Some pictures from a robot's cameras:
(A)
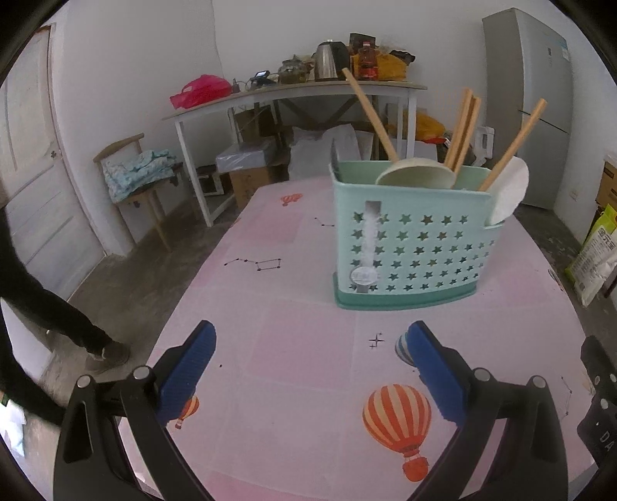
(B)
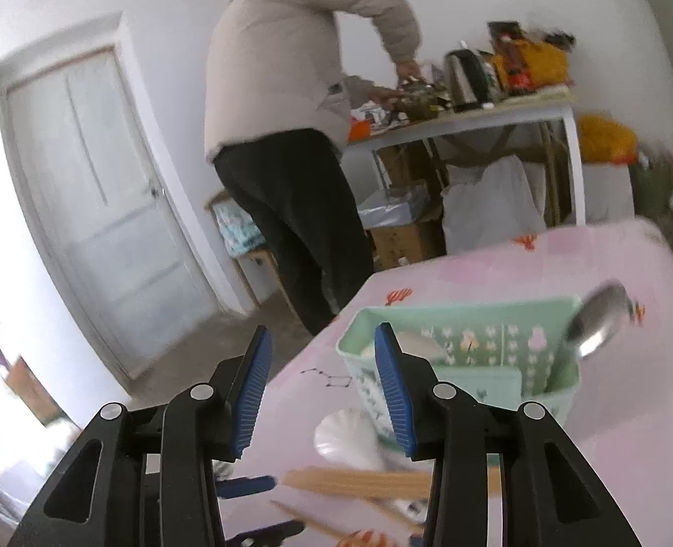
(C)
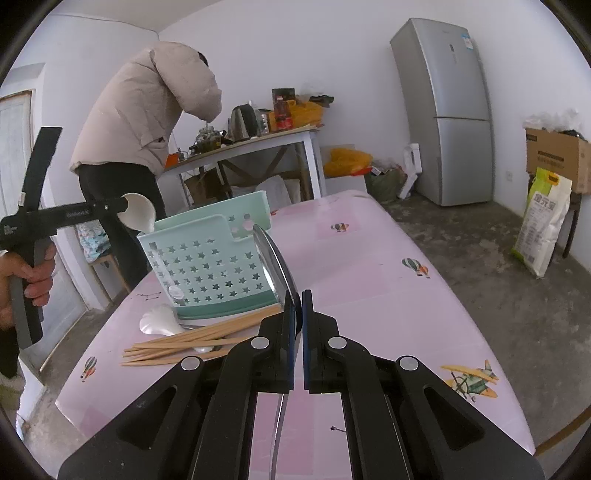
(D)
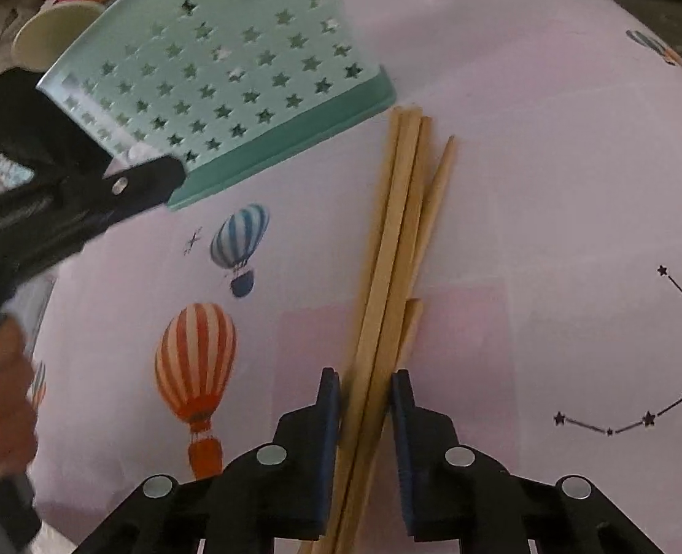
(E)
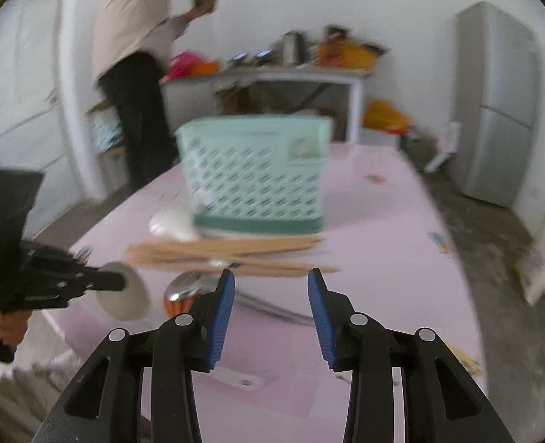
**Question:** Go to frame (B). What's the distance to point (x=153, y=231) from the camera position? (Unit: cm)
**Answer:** About 157.1 cm.

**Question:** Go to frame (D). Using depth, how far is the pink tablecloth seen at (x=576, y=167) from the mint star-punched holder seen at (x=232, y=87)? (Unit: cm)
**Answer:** My estimate is 17.5 cm.

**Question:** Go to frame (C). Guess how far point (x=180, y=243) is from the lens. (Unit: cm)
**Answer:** Point (x=180, y=243) sits about 23.6 cm away.

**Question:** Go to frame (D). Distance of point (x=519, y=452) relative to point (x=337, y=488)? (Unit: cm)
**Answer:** Around 5.9 cm, point to point.

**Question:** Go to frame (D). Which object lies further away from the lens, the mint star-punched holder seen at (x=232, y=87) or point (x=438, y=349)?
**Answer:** The mint star-punched holder seen at (x=232, y=87) is further.

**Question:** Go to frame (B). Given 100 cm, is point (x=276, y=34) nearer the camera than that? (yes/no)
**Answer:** Yes

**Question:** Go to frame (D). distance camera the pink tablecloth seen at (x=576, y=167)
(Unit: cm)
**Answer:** 13.6 cm or so.

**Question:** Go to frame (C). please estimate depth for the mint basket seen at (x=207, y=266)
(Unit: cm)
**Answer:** Around 25.6 cm.

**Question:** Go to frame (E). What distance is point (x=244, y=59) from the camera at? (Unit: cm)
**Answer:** It's about 123.4 cm away.

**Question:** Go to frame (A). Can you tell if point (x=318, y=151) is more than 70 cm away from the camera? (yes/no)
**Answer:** Yes

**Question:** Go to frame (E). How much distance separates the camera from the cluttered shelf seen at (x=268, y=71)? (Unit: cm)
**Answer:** Its depth is about 78.9 cm.

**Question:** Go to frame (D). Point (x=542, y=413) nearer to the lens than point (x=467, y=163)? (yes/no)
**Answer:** Yes

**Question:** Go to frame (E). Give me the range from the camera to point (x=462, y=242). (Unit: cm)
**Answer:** I'd estimate 92.0 cm.

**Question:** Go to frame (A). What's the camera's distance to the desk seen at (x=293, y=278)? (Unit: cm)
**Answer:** Somewhere near 29.2 cm.

